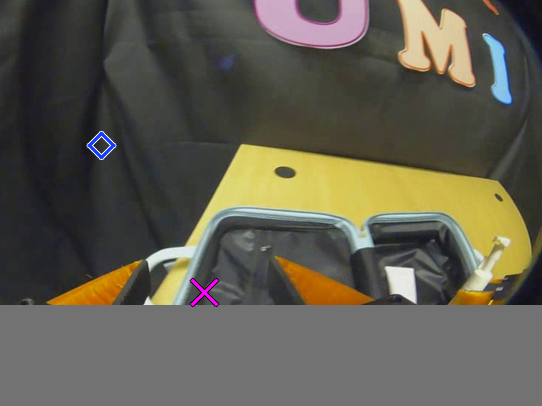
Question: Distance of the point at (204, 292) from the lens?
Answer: Maybe 9.2 inches.

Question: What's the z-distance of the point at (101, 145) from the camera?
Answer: 21.4 inches from the camera.

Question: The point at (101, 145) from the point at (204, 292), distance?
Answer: Best guess: 21.9 inches.

